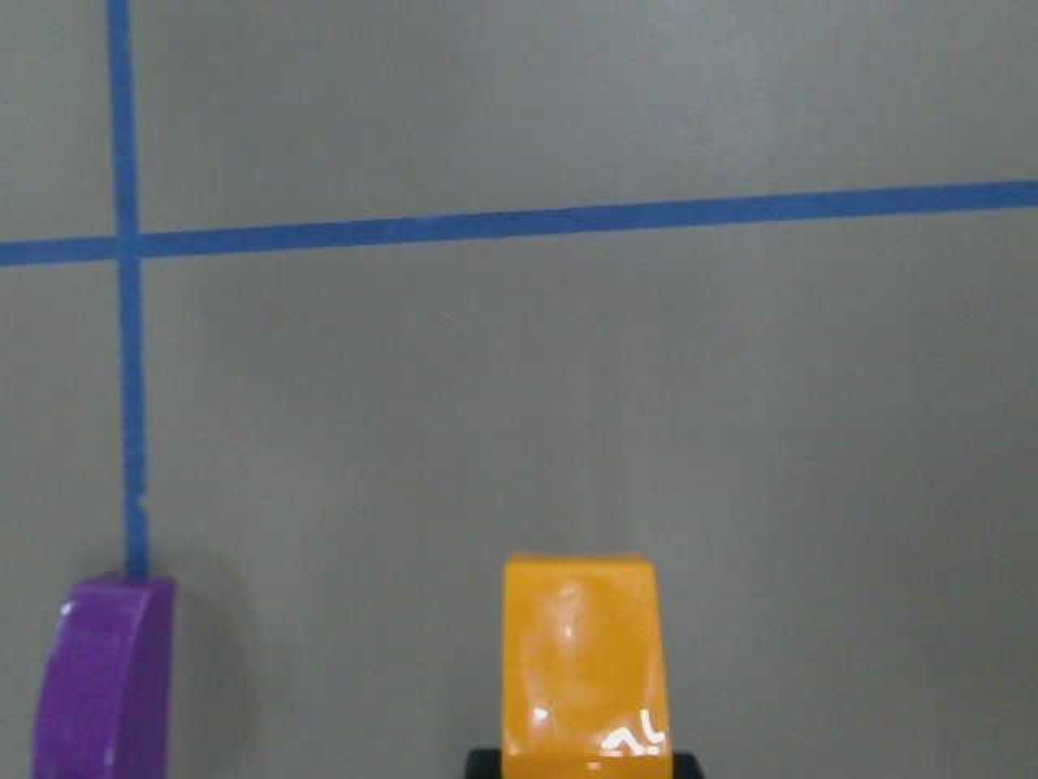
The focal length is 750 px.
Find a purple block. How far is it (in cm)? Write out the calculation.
Pixel: (102, 714)
Edges: (45, 675), (167, 681)
Size in the image = sqrt((167 - 45)**2 + (681 - 675)**2) = 122 px
Real size ~ 4.4 cm
Depth = focal length * real size / size in the image = 750 * 4.4 / 122 = 27.0 cm
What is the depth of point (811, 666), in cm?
27.9
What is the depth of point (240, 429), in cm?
30.1
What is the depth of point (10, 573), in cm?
30.7
